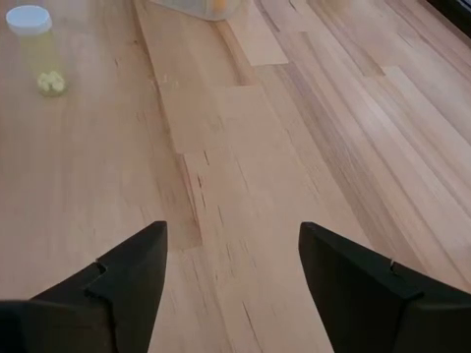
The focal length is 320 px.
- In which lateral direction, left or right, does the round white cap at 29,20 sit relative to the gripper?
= left
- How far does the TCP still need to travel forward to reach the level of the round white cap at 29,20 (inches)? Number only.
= 5.5
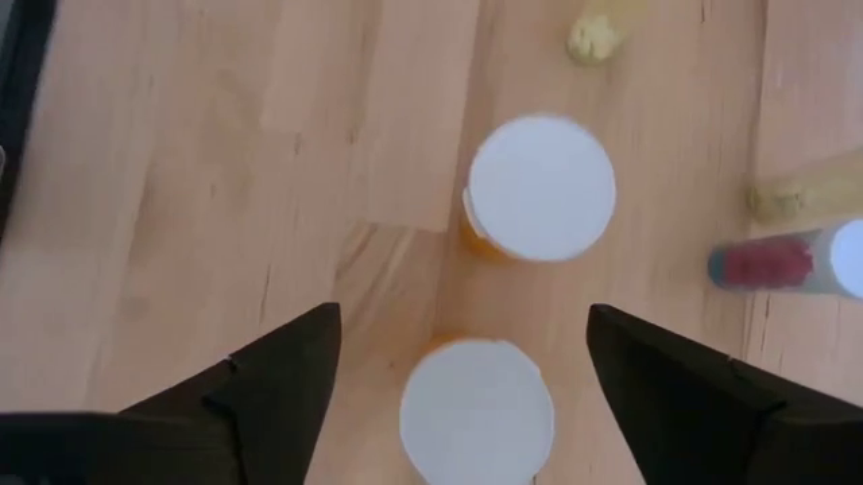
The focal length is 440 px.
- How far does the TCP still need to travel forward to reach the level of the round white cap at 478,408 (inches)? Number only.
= 0.4
